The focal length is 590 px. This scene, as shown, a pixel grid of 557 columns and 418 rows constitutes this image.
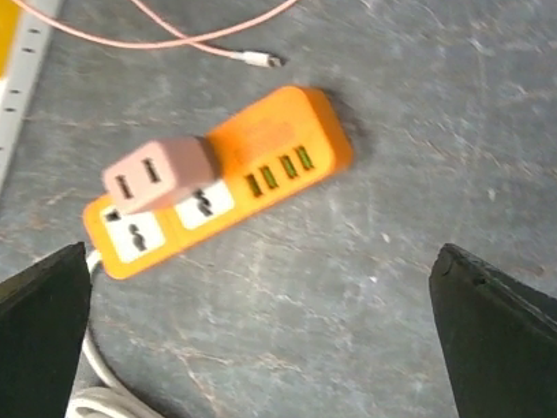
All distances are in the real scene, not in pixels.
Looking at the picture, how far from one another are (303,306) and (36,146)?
21.2 centimetres

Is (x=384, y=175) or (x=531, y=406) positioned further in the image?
(x=384, y=175)

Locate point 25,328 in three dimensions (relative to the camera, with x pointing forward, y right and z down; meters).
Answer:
(0.107, -0.046, 0.022)

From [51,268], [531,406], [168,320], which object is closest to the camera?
[531,406]

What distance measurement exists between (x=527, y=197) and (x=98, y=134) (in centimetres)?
25.5

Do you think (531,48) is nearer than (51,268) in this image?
No

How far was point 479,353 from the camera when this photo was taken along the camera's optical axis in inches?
4.60

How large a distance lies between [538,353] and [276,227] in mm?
250

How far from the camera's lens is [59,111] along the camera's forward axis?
38.4 cm

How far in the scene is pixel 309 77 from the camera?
31.6 cm

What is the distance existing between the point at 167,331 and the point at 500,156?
8.87 inches

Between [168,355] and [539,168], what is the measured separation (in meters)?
0.25

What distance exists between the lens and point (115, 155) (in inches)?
14.65

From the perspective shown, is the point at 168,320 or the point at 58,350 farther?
the point at 168,320

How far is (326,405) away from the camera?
343 mm

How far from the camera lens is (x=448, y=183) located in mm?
298

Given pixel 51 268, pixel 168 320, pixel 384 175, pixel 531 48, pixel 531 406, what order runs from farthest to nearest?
pixel 168 320
pixel 384 175
pixel 531 48
pixel 51 268
pixel 531 406

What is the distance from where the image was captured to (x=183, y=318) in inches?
14.63

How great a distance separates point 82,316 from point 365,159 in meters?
0.20

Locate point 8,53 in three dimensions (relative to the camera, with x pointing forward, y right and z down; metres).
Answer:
(0.352, -0.165, -0.095)

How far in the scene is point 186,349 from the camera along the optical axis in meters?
0.37

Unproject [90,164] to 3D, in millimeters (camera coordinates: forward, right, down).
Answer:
(380, -122, -29)

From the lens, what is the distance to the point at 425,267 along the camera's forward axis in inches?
12.18
